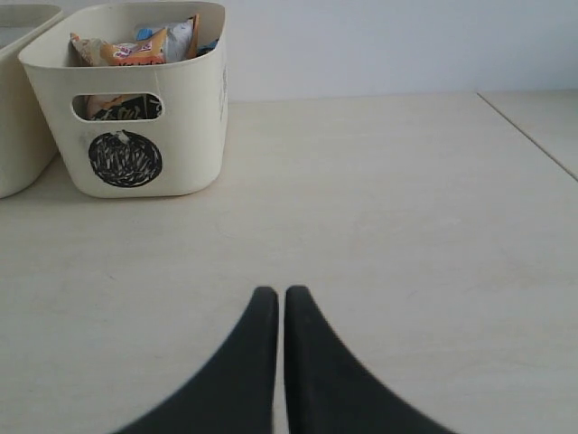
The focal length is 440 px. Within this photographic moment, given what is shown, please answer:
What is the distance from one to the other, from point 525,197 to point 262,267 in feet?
0.93

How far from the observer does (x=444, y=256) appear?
1.271 ft

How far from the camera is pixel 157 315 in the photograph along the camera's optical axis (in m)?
0.34

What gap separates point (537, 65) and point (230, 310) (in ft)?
1.97

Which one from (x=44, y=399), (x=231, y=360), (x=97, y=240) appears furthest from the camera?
(x=97, y=240)

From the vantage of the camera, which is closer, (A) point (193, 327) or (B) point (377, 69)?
(A) point (193, 327)

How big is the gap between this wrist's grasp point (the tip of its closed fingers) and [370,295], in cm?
24.5

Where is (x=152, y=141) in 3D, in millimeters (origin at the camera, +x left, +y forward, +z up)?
(126, 417, 53)

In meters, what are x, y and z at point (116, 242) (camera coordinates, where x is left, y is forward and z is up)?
(0.156, 0.406, -0.041)

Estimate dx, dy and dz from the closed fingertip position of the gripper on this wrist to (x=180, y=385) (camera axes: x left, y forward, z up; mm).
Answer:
(69, 170, -89)

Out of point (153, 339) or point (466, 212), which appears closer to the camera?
point (153, 339)

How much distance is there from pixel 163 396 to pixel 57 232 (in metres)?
0.21

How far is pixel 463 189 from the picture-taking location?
18.56 inches

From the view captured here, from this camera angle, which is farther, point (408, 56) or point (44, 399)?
point (408, 56)

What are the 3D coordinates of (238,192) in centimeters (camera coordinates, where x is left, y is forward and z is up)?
(5.1, 47.1, 0.6)

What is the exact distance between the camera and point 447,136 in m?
0.57

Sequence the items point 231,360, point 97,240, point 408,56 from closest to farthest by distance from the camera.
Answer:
point 231,360, point 97,240, point 408,56

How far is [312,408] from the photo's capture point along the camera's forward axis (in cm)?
6.5

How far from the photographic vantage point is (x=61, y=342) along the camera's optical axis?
1.045 ft

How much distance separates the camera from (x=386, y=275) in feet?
1.21

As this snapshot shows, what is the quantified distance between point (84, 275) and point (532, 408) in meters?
0.34

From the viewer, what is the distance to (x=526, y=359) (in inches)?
11.99

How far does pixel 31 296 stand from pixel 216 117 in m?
0.23

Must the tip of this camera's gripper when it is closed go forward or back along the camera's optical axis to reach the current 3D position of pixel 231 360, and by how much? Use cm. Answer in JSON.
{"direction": "back", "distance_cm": 4.0}

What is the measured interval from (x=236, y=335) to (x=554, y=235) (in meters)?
0.41

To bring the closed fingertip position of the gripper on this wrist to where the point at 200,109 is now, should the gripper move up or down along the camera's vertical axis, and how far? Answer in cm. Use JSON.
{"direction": "up", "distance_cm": 11.4}

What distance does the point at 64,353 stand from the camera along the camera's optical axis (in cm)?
31.1
